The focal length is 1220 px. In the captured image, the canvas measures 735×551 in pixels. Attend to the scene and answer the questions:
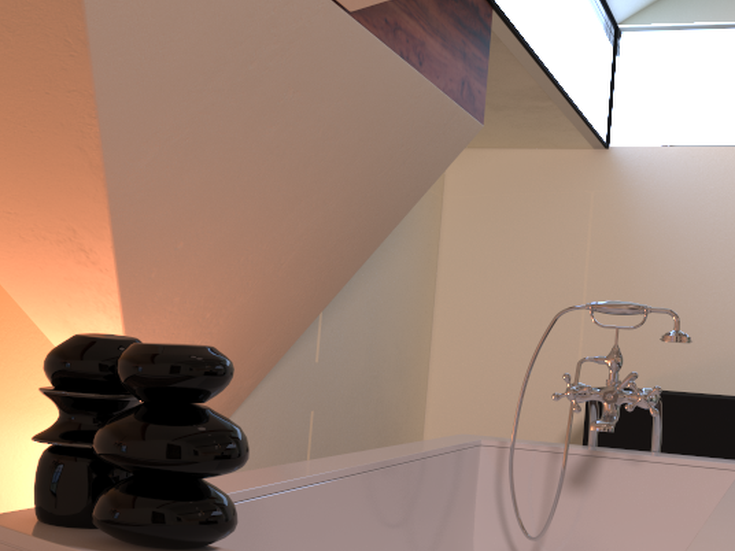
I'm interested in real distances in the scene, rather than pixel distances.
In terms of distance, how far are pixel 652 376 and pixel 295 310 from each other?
108 inches

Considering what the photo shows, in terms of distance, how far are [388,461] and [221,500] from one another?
3.82 ft

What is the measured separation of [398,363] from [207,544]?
4.49m

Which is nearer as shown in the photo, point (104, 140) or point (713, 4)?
point (104, 140)

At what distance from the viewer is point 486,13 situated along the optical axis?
3.63 metres

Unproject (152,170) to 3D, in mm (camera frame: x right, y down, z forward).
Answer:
(-423, -206, 2376)

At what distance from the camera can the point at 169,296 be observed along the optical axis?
285 cm

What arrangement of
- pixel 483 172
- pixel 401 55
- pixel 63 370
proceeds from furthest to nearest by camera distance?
pixel 483 172 > pixel 401 55 > pixel 63 370

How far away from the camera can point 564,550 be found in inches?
116

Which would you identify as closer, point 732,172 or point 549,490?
point 549,490

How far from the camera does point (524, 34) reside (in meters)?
4.31

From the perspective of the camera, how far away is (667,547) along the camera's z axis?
9.45ft

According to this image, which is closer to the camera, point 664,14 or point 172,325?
point 172,325

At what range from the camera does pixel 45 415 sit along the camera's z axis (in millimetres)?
3386

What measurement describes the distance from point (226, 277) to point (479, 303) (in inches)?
126

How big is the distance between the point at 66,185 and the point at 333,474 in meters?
0.78

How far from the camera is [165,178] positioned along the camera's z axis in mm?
2437

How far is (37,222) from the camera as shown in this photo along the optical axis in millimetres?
2461

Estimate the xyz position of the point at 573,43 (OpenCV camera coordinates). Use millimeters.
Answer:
(869, -982, 5221)

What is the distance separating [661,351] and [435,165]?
2604mm

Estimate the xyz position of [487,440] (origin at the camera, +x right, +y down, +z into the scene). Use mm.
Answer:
(301, 417, 3078)

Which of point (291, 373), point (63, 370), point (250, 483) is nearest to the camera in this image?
point (63, 370)

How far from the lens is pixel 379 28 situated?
2.73m
